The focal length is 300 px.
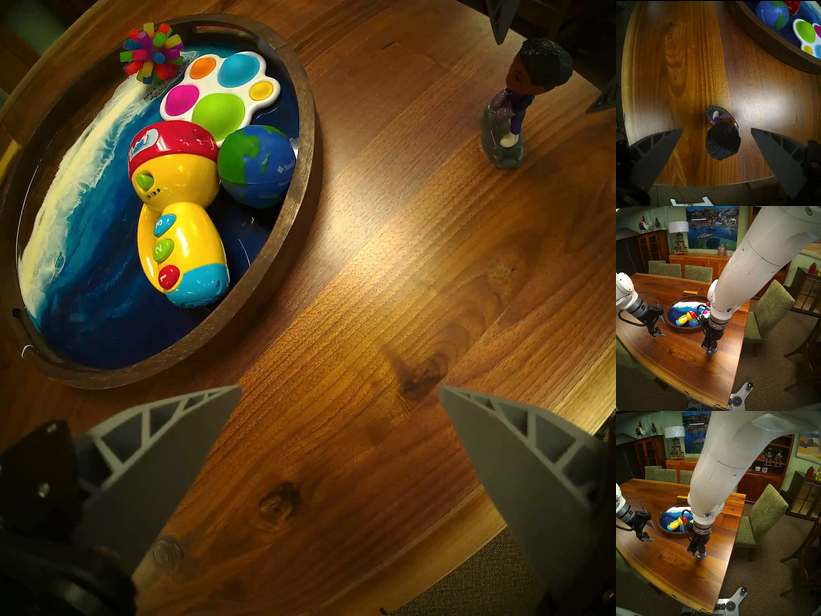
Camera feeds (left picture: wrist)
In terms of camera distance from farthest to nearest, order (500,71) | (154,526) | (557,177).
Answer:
(500,71) → (557,177) → (154,526)

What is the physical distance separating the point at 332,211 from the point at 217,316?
138mm

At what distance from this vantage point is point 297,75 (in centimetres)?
24.7

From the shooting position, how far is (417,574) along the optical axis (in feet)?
0.714

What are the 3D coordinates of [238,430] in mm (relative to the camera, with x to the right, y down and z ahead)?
(-63, 110, 268)

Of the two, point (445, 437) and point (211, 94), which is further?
point (211, 94)

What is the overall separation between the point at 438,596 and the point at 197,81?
1454 millimetres

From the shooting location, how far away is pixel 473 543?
0.211 metres

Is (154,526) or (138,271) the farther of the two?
(138,271)

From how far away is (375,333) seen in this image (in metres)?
0.252

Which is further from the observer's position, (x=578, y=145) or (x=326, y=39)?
(x=326, y=39)

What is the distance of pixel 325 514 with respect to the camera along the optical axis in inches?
9.54

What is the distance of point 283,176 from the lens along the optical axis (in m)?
0.230

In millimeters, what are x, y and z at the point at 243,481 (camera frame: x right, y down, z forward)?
(-60, 155, 261)

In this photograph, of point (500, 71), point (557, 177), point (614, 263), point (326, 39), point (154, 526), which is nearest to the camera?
point (154, 526)

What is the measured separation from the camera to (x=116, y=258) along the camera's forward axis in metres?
0.305

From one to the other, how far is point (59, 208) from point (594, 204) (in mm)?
580

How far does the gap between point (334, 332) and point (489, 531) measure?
216 mm

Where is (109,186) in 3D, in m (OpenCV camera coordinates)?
(-0.223, -0.135, 0.320)

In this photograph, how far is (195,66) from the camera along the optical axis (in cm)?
30.9

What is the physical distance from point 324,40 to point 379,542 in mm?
514

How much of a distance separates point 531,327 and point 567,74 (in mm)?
198

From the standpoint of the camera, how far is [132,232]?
0.305m
